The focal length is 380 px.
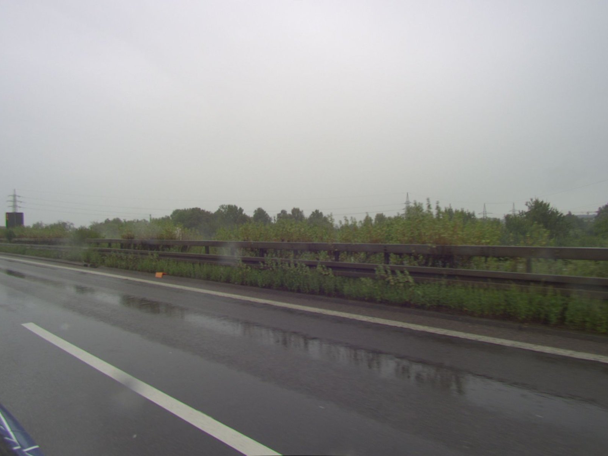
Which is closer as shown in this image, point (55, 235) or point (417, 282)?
point (417, 282)

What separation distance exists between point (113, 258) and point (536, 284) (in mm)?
15789

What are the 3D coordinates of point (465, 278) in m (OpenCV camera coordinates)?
(2.81, 0.86, 6.65)

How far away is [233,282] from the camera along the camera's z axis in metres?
10.6

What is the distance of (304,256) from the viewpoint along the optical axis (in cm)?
984

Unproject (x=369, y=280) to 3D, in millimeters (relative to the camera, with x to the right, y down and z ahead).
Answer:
(1395, 1095, 8115)

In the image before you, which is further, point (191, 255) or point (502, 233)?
point (191, 255)

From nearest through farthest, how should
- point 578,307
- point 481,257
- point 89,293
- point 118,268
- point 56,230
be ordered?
1. point 578,307
2. point 481,257
3. point 118,268
4. point 89,293
5. point 56,230

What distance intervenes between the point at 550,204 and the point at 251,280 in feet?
132

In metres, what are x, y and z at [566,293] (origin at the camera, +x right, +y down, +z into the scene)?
(3.83, 0.93, 5.58)

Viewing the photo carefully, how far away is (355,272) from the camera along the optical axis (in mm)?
8239

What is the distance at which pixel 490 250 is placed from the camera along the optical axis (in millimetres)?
6613

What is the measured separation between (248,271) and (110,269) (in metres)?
8.02

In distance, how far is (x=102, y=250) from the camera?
56.1 feet

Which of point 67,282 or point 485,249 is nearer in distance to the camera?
point 485,249

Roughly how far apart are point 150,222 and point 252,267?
266 inches

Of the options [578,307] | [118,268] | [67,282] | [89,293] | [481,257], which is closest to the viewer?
[578,307]

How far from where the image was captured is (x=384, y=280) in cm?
756

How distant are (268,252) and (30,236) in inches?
917

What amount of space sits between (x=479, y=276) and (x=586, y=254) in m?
1.53

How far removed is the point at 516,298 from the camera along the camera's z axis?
603 centimetres

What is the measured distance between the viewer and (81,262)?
18116 mm

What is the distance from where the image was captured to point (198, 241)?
534 inches
